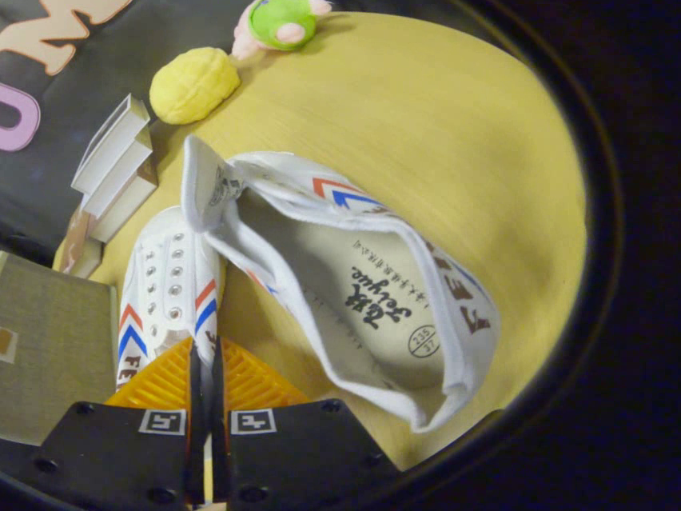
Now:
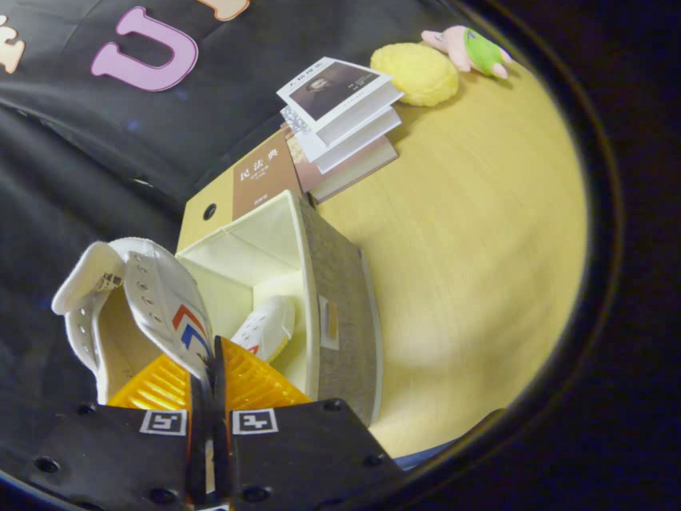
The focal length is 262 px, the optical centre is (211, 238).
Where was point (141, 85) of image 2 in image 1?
[1, 146]
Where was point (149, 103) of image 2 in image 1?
[12, 162]
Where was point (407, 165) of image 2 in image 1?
[165, 191]
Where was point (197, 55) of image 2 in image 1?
[39, 112]
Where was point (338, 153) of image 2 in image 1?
[103, 198]
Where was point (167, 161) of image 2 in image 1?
[33, 215]
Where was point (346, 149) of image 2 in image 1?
[106, 192]
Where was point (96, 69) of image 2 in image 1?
out of view
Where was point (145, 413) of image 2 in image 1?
on the gripper
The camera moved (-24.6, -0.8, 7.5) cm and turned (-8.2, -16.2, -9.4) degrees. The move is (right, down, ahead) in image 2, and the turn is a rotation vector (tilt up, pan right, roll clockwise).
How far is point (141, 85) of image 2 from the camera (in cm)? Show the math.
Match in image 1: (1, 146)
Lens distortion: too large to triangulate
Depth by eye ≈ 69.8 cm
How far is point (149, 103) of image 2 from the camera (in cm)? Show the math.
Match in image 1: (12, 162)
Lens distortion: too large to triangulate
Depth by eye ≈ 75.5 cm
